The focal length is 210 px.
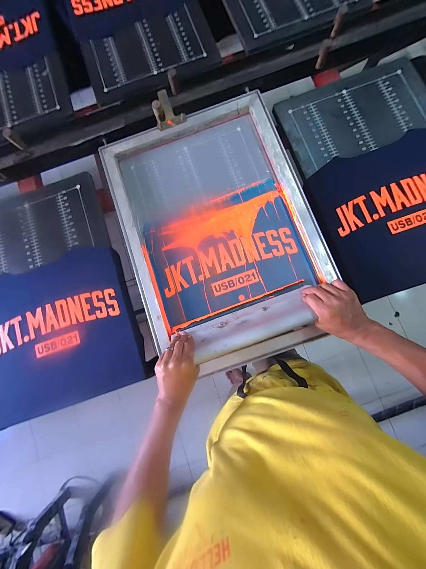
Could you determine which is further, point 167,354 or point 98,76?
point 98,76

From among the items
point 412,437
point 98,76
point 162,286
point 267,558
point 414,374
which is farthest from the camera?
point 412,437

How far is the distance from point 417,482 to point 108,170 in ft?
2.474

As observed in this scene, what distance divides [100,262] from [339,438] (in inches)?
23.23

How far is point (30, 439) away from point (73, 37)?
197.3 cm

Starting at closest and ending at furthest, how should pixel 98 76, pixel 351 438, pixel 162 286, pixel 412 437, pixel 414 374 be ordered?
pixel 351 438 < pixel 414 374 < pixel 162 286 < pixel 98 76 < pixel 412 437

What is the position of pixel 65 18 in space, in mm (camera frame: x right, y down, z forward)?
(-467, -843, 650)

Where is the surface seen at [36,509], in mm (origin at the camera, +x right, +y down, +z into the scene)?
(-1018, 1292, 1182)

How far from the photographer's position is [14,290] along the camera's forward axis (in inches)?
22.19

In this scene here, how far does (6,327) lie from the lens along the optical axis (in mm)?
537

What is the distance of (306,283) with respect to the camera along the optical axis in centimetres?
50.2

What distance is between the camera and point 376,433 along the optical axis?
0.226m

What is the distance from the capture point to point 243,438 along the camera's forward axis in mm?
310

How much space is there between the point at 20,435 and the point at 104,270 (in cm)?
151.0

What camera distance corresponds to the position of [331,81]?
0.593 meters

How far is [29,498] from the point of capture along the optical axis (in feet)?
3.890

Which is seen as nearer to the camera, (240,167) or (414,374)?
(414,374)

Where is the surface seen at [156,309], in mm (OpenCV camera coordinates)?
(-138, 62, 502)

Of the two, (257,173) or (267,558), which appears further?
(257,173)

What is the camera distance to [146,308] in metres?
0.503

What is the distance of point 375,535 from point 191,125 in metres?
0.757

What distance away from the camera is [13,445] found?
1.255m

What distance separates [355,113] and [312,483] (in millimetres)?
801
